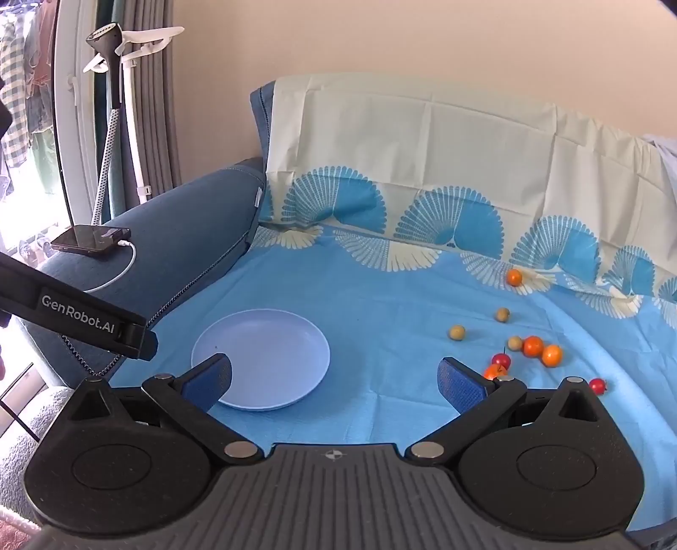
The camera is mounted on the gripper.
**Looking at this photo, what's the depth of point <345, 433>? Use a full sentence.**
Point <345, 433> appears at a camera distance of 34.5 centimeters.

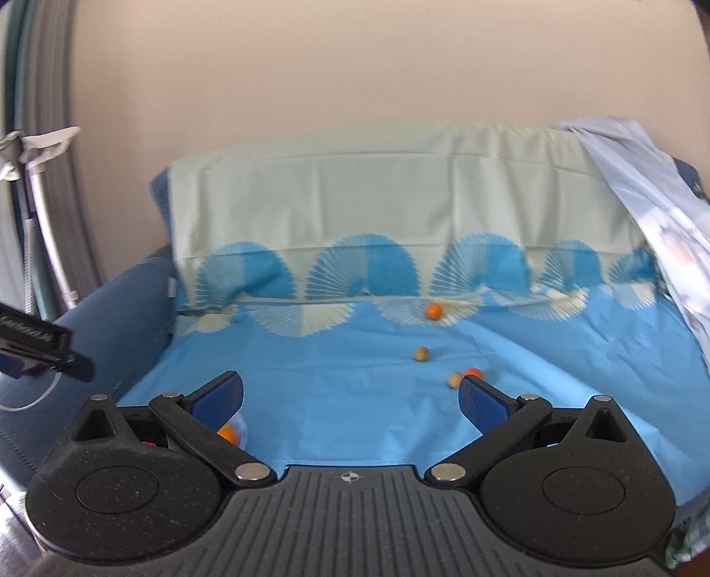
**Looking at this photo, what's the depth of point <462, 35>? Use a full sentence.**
Point <462, 35> appears at a camera distance of 65.5 centimeters.

